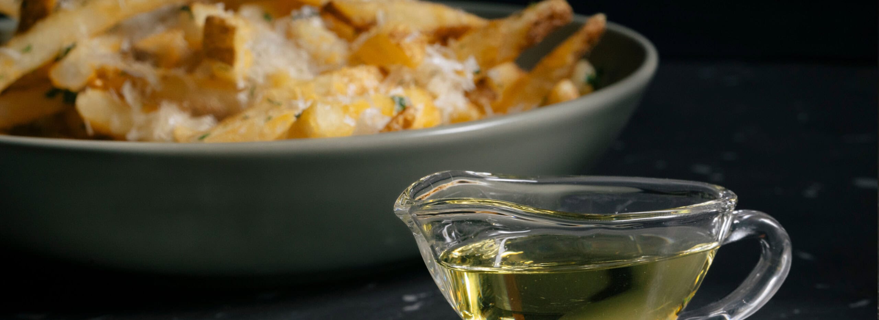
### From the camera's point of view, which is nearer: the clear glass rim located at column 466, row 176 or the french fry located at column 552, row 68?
the clear glass rim

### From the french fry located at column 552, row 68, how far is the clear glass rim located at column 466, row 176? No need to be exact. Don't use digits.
five inches

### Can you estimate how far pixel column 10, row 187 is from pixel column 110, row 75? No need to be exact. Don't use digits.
two inches

